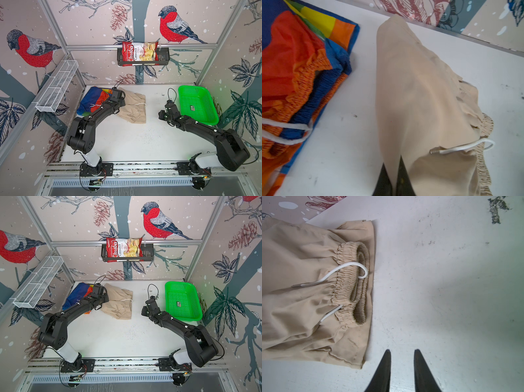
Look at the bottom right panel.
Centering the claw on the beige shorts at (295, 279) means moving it 21.6 centimeters to the left and 0.4 centimeters up.
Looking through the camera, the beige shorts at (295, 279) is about 22.8 centimeters away.
